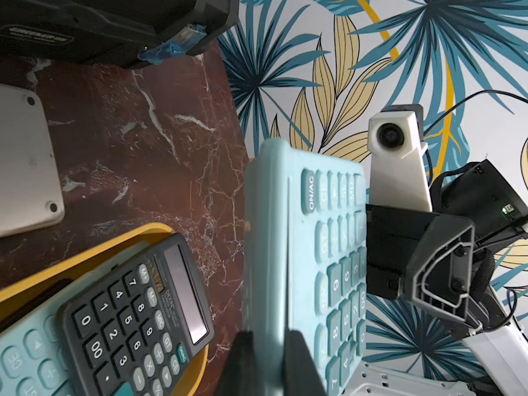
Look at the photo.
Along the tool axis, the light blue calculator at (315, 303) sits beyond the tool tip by 3.3 cm.
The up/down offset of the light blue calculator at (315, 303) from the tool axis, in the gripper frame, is 2.2 cm down.
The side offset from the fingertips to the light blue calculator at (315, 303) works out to 2.1 cm right.
